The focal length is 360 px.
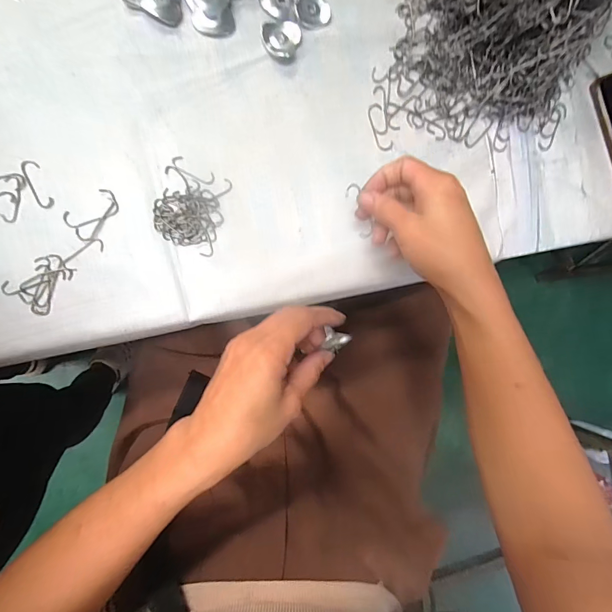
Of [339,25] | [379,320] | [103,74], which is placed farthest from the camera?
[379,320]

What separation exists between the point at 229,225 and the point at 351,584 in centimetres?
33.2

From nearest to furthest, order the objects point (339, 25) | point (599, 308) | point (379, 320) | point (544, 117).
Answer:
point (339, 25) → point (544, 117) → point (379, 320) → point (599, 308)

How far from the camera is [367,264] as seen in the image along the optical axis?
13.62 inches

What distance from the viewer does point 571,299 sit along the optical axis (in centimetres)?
125.7

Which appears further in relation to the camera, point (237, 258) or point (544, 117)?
point (544, 117)

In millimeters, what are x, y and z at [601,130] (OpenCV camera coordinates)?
(319, -190, 385)

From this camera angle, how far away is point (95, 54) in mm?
305

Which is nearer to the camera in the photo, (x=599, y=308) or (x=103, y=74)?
(x=103, y=74)

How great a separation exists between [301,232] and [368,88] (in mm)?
154

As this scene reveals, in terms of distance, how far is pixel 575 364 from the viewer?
4.581 ft

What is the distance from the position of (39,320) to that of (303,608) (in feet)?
1.058

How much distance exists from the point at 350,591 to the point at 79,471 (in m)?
0.426

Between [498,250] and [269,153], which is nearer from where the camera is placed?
[269,153]

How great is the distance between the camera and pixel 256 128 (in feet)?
1.086

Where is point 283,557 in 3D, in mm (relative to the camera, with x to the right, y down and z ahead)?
(-19, 209, 296)

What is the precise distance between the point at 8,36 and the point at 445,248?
15.34 inches

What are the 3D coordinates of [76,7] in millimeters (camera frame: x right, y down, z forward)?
(-194, -252, 301)

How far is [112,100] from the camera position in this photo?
1.018 ft

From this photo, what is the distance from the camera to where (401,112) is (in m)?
0.351

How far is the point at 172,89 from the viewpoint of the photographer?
31.6cm

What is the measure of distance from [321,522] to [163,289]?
254 millimetres

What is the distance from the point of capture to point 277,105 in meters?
0.334
